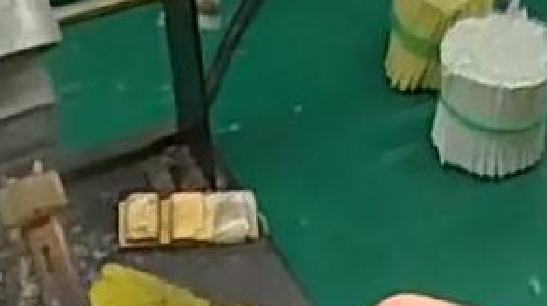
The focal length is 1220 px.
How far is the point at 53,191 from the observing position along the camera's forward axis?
24.8cm

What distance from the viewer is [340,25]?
0.463 meters

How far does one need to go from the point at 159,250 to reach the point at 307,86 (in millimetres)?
97

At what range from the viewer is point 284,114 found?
1.426 ft

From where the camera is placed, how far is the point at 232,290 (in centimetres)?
36.2

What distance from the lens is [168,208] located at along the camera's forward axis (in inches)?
15.06

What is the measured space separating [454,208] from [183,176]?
0.088 meters

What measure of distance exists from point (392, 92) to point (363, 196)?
51mm

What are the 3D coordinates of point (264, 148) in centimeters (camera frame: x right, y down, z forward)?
(-0.3, -0.2, 42.4)

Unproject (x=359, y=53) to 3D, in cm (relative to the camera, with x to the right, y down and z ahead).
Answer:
(3.2, -3.7, 45.2)

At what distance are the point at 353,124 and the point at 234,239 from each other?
0.244 feet

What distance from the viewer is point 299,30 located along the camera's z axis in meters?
0.463

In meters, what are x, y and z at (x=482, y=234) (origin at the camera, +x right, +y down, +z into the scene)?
(0.067, 0.026, 0.389)

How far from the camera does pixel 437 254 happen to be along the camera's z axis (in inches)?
15.03

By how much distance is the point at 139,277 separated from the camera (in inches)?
14.38

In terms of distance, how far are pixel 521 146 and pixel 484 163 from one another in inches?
0.55

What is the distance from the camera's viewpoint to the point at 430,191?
40.2 cm

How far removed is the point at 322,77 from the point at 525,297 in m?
0.119
